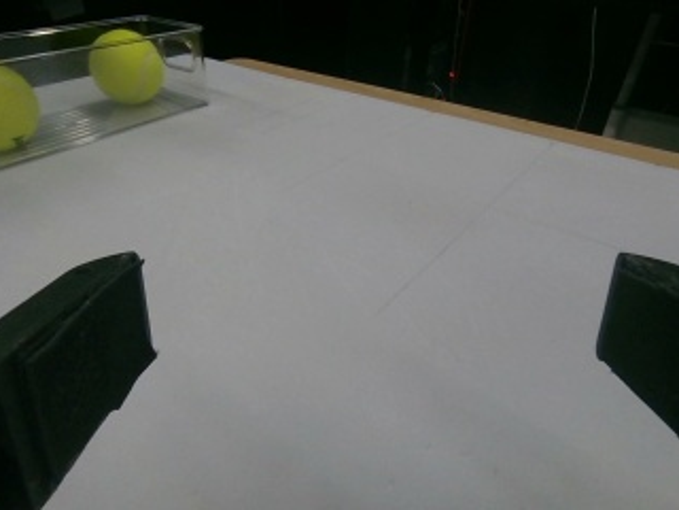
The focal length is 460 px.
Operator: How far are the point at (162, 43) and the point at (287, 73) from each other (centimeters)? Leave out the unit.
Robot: 21.6
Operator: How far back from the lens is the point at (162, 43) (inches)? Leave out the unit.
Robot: 15.8
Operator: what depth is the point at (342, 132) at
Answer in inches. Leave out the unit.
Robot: 16.1
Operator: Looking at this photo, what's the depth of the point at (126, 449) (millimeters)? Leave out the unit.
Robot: 158
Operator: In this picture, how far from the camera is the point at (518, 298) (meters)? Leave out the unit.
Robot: 0.228
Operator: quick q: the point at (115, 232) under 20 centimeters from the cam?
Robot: No
